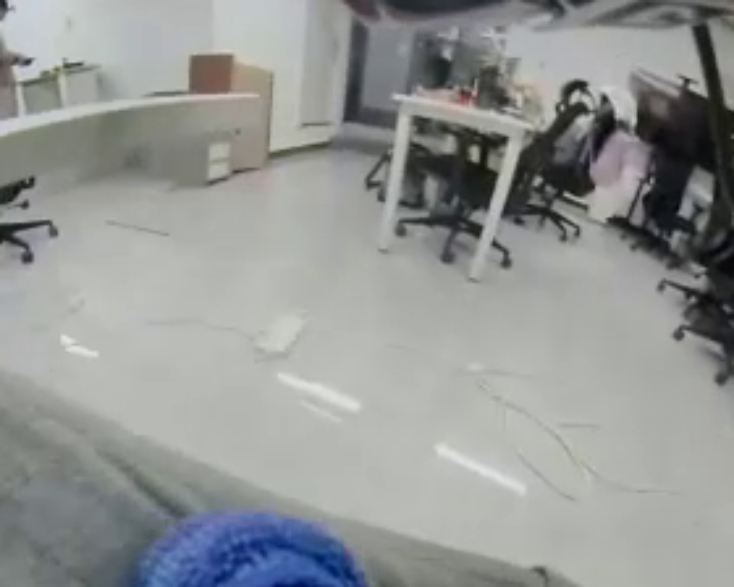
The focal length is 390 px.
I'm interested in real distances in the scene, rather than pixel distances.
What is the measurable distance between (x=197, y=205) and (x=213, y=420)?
2029 mm

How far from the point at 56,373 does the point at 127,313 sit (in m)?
0.405

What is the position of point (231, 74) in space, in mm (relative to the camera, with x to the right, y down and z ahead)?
(-992, -1849, 3143)

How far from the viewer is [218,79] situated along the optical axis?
315.3 cm

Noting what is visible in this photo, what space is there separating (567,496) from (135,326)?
1539 millimetres

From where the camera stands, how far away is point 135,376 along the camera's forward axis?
3.535 feet

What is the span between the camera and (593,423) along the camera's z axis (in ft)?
4.317

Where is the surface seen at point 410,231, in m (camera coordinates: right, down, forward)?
(0.269, -0.385, 2.614)

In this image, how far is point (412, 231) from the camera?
8.595ft

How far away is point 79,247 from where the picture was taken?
1886 mm

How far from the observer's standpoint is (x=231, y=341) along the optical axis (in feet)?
4.297

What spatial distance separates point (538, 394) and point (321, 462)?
2.831 ft

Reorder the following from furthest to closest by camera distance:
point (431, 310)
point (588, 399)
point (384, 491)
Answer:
point (431, 310) > point (588, 399) > point (384, 491)

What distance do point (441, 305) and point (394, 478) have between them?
3.275ft

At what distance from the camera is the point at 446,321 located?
5.576 ft

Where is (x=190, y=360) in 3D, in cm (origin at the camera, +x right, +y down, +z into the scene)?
(-56.9, 19.6, 118.8)

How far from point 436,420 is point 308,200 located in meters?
2.152

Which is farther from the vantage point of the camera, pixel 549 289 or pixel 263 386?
pixel 549 289

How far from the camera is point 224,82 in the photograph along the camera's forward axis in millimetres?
3153

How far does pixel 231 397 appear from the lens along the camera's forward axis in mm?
1078

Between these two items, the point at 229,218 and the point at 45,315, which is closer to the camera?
the point at 45,315

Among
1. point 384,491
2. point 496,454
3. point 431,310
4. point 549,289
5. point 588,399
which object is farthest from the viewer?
point 549,289

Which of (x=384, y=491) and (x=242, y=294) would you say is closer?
(x=384, y=491)
